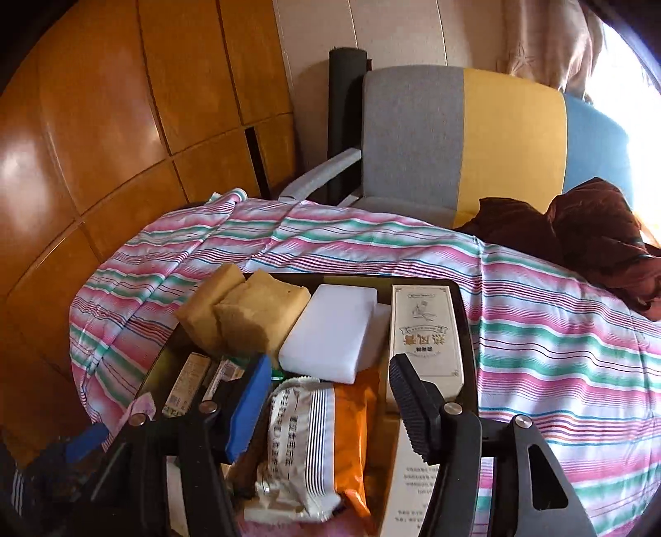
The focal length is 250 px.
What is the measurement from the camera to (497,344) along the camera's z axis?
0.216m

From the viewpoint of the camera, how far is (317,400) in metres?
0.151

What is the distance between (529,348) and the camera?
19.8 cm

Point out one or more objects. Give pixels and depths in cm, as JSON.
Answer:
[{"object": "dark tray", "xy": [469, 358], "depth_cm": 15.5}, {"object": "cream carton", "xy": [426, 331], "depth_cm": 17.1}]

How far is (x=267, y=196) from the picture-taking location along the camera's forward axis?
3.765 feet

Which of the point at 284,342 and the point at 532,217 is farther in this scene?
the point at 532,217

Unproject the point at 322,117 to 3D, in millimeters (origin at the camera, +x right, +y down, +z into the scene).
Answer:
(-39, -886, 1084)

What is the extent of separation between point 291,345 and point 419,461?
121mm

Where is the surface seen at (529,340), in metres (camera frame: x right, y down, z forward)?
(0.213, 0.053, 0.206)

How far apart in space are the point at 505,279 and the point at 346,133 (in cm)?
89.9

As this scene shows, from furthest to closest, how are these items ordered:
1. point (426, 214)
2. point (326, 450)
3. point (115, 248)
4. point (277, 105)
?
1. point (277, 105)
2. point (426, 214)
3. point (115, 248)
4. point (326, 450)

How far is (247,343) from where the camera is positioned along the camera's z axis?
19.0 cm

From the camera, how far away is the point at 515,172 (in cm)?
59.3

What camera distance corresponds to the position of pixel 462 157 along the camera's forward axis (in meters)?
0.671

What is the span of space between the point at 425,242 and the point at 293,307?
23.5cm

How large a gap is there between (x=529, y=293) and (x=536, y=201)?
621 mm

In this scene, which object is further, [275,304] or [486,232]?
[486,232]

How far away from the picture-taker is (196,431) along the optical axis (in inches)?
2.48
